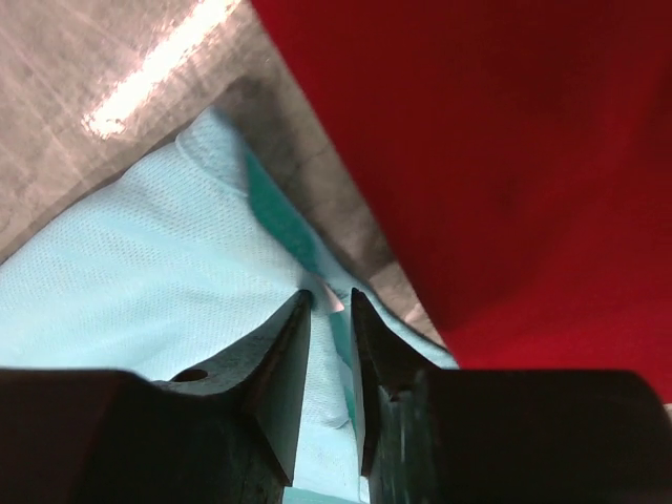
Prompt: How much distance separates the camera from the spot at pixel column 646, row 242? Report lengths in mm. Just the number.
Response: 113

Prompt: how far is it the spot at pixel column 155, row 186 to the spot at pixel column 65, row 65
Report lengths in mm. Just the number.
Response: 38

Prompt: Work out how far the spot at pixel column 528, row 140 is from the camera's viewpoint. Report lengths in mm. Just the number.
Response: 96

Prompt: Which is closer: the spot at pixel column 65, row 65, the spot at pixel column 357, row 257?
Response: spot at pixel column 65, row 65

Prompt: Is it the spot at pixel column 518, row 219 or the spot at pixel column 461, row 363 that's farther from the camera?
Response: spot at pixel column 461, row 363

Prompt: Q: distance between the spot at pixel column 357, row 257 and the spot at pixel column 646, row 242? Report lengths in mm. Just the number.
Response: 87

